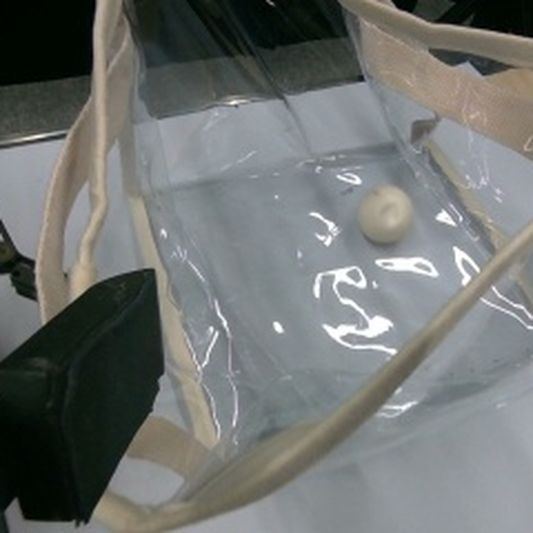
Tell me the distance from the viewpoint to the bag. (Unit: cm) 31.1
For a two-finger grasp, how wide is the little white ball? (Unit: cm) 4.0
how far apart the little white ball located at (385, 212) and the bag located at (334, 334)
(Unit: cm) 10.4
